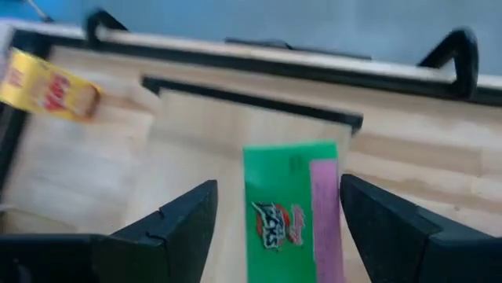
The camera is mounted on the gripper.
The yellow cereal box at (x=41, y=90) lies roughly 42cm from the fingertips.
